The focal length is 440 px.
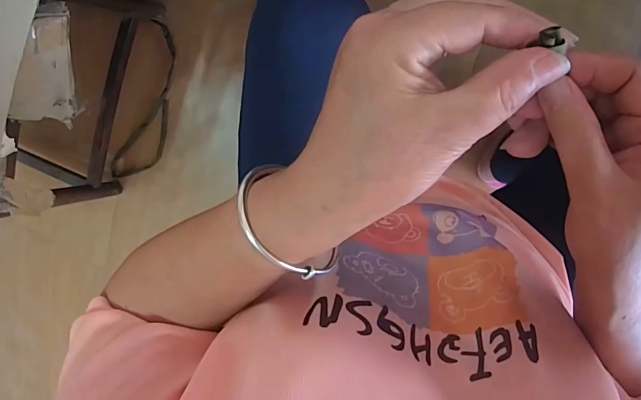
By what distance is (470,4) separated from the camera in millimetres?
142

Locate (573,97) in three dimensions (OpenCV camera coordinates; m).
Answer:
(0.099, -0.041, 0.148)

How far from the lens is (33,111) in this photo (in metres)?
0.404

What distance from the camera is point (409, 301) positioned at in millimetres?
263

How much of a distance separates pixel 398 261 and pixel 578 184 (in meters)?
0.159

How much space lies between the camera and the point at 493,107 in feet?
0.475

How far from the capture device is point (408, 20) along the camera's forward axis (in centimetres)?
14.5

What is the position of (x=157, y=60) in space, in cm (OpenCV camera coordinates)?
(-32.9, -28.9, 82.6)

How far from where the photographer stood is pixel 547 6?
0.696m

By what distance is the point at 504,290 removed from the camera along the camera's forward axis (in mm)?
258

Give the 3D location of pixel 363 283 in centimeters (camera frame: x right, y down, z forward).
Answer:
(2.6, 5.0, 26.1)

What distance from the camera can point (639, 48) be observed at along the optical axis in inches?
26.00

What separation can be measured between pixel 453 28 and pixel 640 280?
0.136 metres

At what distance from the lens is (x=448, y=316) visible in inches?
10.24

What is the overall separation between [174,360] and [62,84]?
0.334 meters
